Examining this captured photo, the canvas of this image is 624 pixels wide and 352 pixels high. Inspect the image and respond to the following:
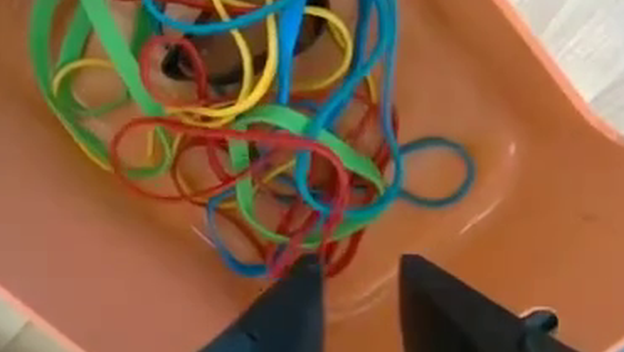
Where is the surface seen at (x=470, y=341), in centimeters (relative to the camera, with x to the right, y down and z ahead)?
(2.0, 2.1, 6.9)

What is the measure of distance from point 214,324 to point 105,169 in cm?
6.8

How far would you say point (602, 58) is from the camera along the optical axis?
0.664ft

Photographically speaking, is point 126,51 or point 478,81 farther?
point 478,81

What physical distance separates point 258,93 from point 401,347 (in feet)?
0.34

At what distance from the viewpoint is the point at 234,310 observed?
0.19m

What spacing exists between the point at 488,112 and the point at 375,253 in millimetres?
69

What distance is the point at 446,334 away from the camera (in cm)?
7.6

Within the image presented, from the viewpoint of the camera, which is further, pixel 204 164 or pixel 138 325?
pixel 204 164

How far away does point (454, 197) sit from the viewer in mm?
212

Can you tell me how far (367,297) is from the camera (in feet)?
0.72

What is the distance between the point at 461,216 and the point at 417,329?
13.2 centimetres

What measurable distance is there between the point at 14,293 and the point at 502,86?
16.3 centimetres

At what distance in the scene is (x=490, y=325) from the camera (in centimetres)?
7.4

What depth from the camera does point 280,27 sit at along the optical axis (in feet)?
0.52

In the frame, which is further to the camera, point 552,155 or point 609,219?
point 552,155

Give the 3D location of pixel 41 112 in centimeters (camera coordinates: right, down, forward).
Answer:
(-9.4, -2.2, 18.5)

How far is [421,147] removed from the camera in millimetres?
206

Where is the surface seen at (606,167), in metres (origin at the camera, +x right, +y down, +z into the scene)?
(0.085, -0.002, 0.160)

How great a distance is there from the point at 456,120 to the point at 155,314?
0.12 m

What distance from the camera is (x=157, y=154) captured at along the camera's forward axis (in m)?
0.20
